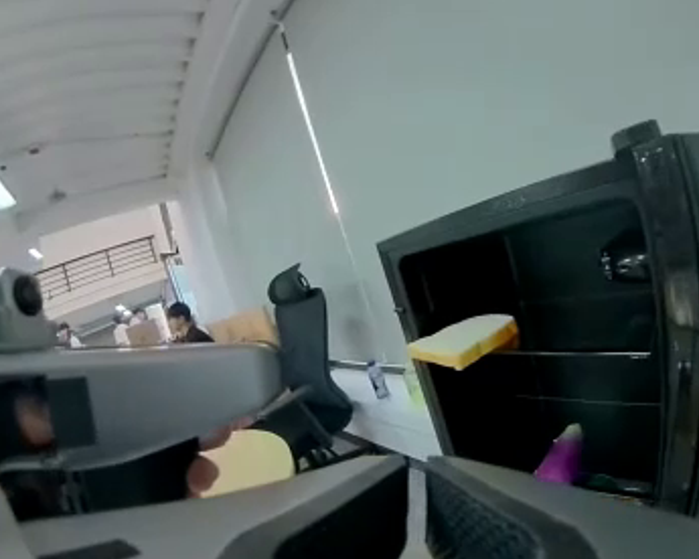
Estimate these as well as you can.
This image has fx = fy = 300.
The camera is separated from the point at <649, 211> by 0.5 feet.
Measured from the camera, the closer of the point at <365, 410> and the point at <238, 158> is the point at <365, 410>.
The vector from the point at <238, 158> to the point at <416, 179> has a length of 6.0 feet.
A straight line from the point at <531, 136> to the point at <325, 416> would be 4.4 feet long.
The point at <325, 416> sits 4.4 feet from the camera.
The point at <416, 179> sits 3.7 feet from the camera.
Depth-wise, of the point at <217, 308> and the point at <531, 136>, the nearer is the point at <531, 136>.
